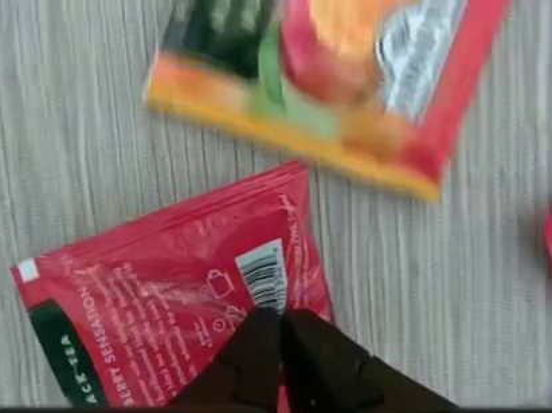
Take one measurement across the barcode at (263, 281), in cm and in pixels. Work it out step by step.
True size ≈ 1.0 cm
Endpoints: (247, 288), (285, 273)
Apparent size = √((285 - 247)² + (288 - 273)²) = 41 px
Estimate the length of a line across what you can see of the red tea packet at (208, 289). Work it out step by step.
True size ≈ 7.3 cm
Endpoints: (45, 351), (315, 250)
Apparent size = √((315 - 45)² + (351 - 250)²) = 288 px
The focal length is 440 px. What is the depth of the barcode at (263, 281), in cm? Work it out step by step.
Depth = focal length × true size / apparent size = 440 × 1.0 / 41 = 10.7 cm
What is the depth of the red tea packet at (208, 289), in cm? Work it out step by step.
Depth = focal length × true size / apparent size = 440 × 7.3 / 288 = 11.2 cm
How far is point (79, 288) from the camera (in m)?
0.108
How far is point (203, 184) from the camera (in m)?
0.113
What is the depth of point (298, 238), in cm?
11.0
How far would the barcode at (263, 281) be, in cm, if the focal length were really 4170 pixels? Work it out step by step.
Depth = focal length × true size / apparent size = 4170 × 1.0 / 41 = 101.7 cm
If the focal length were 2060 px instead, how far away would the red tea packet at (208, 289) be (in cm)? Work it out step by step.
Depth = focal length × true size / apparent size = 2060 × 7.3 / 288 = 52.2 cm
